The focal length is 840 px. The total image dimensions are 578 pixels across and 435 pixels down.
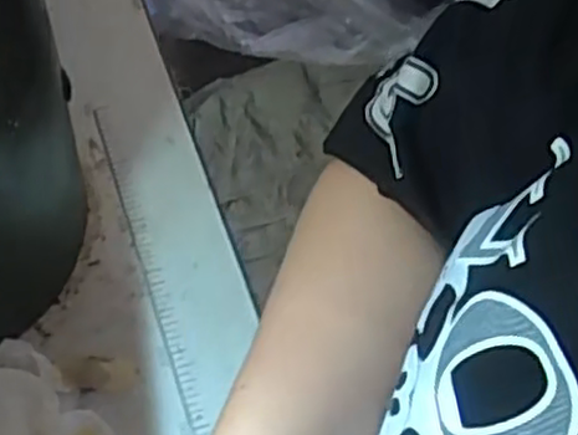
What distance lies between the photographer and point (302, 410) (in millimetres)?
330

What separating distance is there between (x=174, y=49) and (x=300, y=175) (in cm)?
32.9

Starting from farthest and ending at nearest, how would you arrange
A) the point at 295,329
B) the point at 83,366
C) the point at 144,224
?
1. the point at 144,224
2. the point at 83,366
3. the point at 295,329

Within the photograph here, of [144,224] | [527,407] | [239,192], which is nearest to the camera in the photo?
[527,407]

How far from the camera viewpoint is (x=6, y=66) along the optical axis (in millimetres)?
366

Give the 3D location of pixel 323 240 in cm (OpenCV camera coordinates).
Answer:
(1.6, 1.1, 40.3)

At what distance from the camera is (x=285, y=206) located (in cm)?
146.8

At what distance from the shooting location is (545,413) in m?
0.259

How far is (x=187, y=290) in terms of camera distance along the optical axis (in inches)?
22.12

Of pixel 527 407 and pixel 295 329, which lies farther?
pixel 295 329

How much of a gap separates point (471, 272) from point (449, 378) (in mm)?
40

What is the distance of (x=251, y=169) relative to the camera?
1.483 m

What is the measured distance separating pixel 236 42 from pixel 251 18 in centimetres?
8.1

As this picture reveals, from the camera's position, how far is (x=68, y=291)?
55.1 centimetres

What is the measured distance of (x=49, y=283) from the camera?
1.793 feet

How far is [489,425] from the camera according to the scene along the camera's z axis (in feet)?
0.886

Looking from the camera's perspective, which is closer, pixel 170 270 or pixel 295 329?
pixel 295 329

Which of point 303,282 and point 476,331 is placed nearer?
point 476,331

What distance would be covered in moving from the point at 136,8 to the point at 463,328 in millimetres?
478

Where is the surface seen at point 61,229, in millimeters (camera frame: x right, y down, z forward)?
(-154, 8, 561)

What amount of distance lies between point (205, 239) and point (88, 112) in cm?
13.4

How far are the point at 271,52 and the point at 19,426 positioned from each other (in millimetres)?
1137

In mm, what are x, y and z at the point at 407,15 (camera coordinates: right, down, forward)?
(217, -374, 1564)
